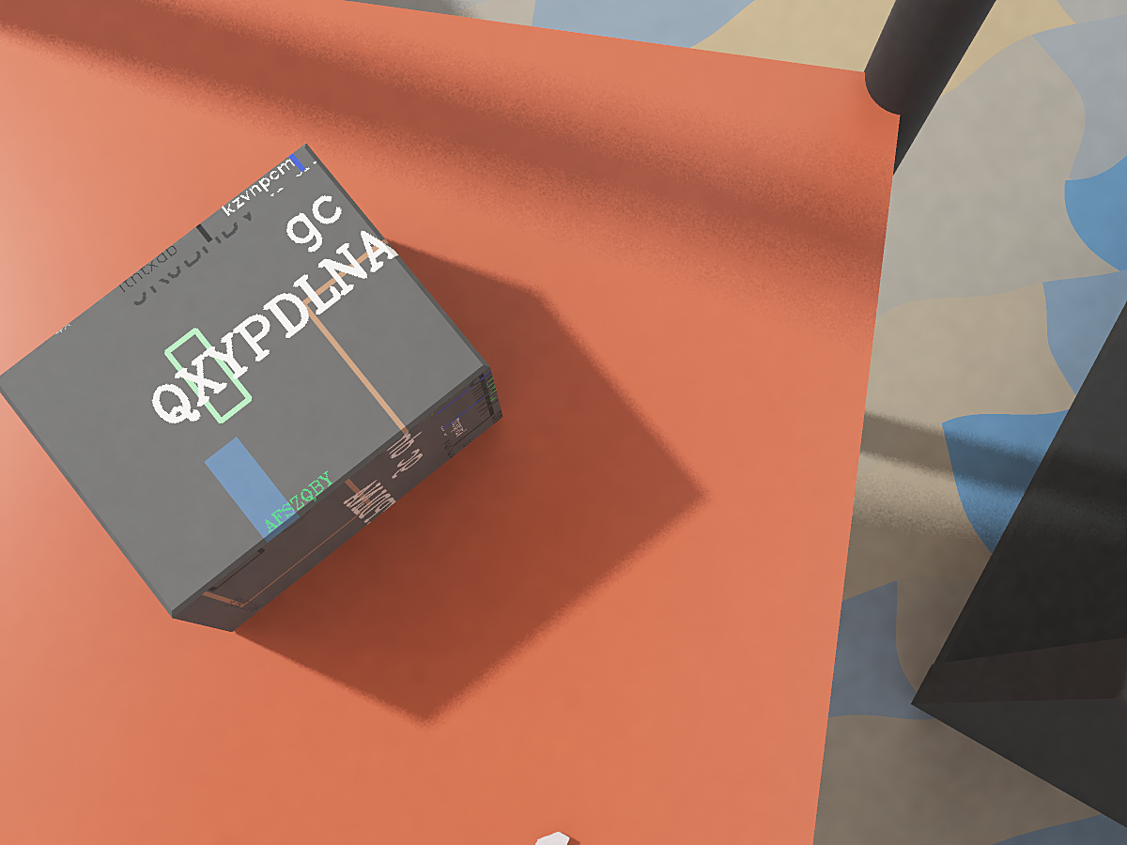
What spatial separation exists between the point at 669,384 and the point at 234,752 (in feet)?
0.348

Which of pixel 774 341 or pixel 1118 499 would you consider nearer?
pixel 774 341

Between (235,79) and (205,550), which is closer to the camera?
(205,550)

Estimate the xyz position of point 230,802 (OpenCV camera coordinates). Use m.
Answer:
(-0.061, 0.069, 0.295)

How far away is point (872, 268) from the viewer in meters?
0.312

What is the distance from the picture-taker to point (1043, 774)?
23.65 inches

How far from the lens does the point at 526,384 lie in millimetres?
308

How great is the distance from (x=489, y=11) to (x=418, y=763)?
44.7cm

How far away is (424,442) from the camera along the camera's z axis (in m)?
0.276

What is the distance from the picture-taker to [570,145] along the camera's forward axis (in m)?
0.317

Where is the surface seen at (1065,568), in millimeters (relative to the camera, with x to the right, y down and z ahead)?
(192, 56, 616)

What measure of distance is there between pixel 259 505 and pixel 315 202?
0.167 feet

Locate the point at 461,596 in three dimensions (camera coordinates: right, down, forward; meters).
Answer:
(-0.019, 0.033, 0.301)

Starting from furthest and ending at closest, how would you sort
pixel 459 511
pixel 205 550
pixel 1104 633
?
pixel 1104 633
pixel 459 511
pixel 205 550

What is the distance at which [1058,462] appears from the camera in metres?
0.623

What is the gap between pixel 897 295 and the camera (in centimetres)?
65.3

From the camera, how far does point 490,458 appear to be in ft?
1.004

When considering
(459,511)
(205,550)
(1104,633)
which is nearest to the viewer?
(205,550)

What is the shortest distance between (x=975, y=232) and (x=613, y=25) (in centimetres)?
17.2

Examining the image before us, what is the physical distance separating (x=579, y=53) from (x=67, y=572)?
0.141 meters

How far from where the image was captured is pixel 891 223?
0.659 metres

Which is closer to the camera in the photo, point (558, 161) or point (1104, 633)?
point (558, 161)

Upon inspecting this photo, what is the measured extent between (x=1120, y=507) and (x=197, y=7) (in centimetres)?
42.9
